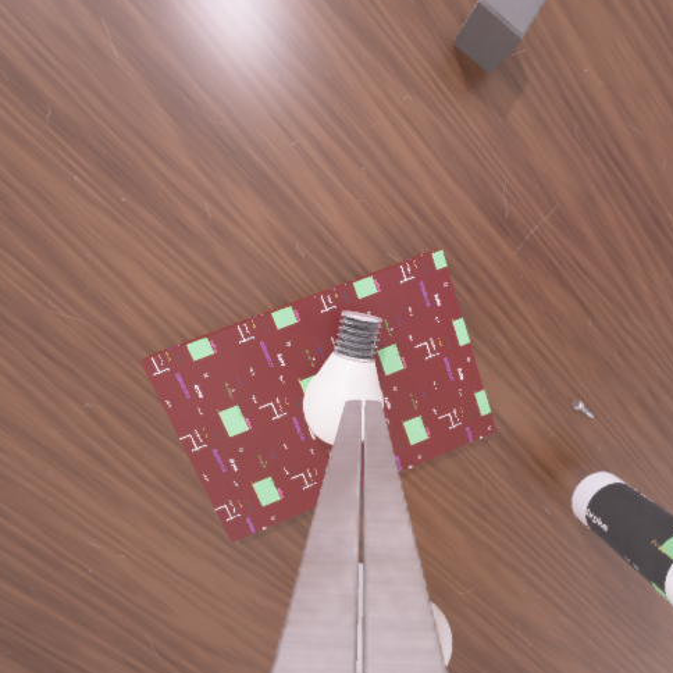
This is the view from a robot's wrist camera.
Relative to the camera, is the bolt seen at (x=581, y=408) nearer than the block seen at (x=501, y=15)?
[A] No
[B] Yes
[A]
Camera-wise, the book seen at (x=271, y=367) or the bulb seen at (x=345, y=376), which is closer?
[A] the bulb
[B] the book
[A]
Tell me the distance from the viewpoint to the bottle seen at (x=668, y=555).
[A] 4.9 inches
[B] 24.0 inches
[C] 14.1 inches
[D] 8.3 inches
[D]
How far is the spot at pixel (x=42, y=453) from me, looking through this camera?
[A] 29.8 inches
[B] 17.0 inches
[C] 9.7 inches
[C]
